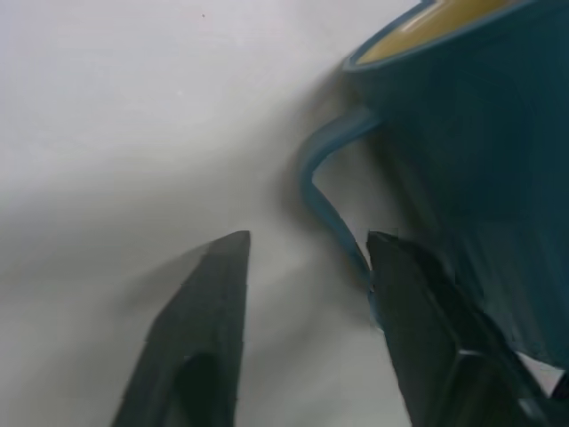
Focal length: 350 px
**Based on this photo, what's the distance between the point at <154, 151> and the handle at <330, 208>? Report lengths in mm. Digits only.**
51

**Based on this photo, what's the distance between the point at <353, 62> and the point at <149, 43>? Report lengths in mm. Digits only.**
55

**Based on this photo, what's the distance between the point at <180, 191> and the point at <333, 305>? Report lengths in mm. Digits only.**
63

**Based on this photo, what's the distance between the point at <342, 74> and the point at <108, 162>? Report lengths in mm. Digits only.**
72

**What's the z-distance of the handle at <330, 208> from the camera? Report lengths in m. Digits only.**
0.103

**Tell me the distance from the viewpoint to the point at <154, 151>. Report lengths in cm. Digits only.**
9.3

